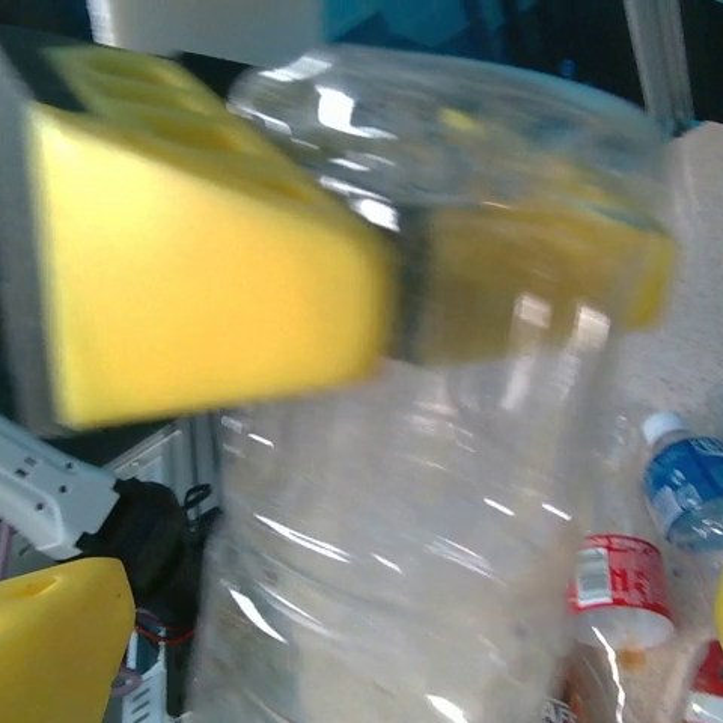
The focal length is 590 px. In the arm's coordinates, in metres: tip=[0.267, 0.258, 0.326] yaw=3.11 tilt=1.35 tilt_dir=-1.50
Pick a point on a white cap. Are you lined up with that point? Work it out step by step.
White cap: at (661, 422)
Going straight down, the gripper lands at: (420, 586)
Error right in the picture ≈ 0.072 m
Error up in the picture ≈ 0.244 m
Picture right, in the arm's axes = (cos(yaw), sin(yaw)) = (cos(3.11), sin(3.11)) = (-1.000, 0.032)
Picture up, in the arm's axes = (-sin(yaw), cos(yaw)) = (-0.032, -1.000)
Move = error right · picture right + error up · picture up = 0.072 · (-1.000, 0.032) + 0.244 · (-0.032, -1.000) = (-0.080, -0.242) m
Goal = tip + move = (0.267, 0.258) + (-0.080, -0.242) = (0.187, 0.016) m
Length of the move = √((-0.080)² + (-0.242)²) = 0.255 m
Lined up (within 0.02 m)? 0.255 ≥ 0.02, so no
